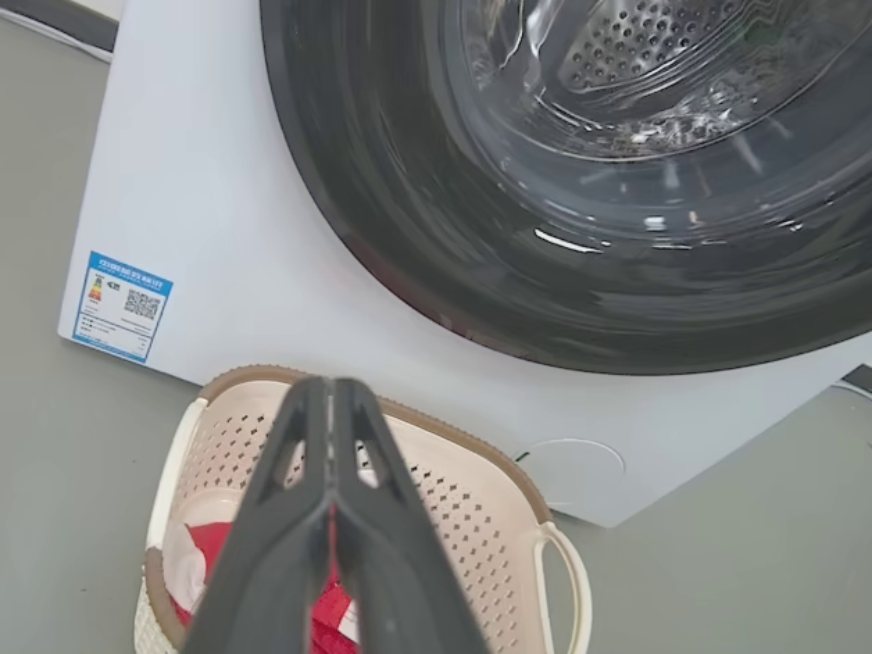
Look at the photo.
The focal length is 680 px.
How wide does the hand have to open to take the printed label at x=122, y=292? Approximately 6.4cm.
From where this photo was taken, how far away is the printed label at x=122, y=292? Approximately 54.3cm.
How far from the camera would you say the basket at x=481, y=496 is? Approximately 55.2cm.
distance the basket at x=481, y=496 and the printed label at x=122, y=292 Approximately 33.3cm.
